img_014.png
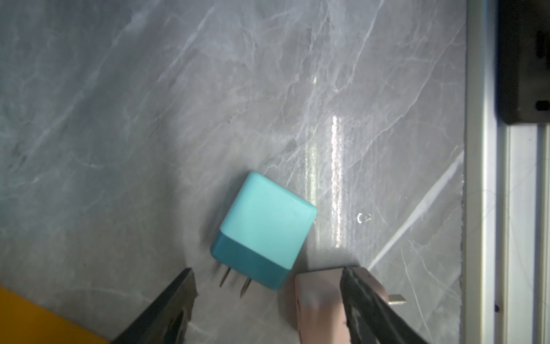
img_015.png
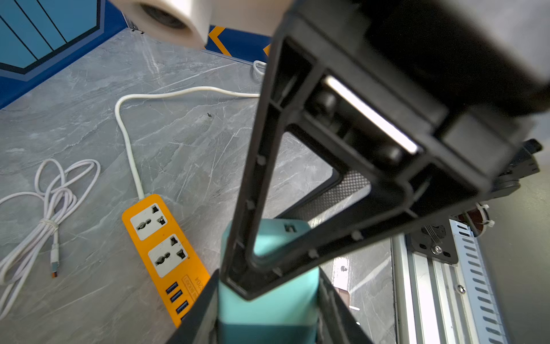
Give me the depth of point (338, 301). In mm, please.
~71 mm

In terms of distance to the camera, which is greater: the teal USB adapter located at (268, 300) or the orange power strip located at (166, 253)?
the orange power strip

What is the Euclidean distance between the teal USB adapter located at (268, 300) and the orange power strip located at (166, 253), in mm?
~197 mm

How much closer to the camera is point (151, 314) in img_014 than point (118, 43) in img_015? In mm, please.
417 mm

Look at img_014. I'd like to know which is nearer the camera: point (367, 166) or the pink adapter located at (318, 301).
the pink adapter located at (318, 301)

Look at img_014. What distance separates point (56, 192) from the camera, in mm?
~112 mm

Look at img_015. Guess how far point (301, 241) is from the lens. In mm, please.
~67 mm

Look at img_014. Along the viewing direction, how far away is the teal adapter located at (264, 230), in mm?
~96 mm

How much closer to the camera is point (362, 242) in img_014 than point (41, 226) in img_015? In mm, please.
130 mm

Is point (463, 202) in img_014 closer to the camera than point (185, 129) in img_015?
yes

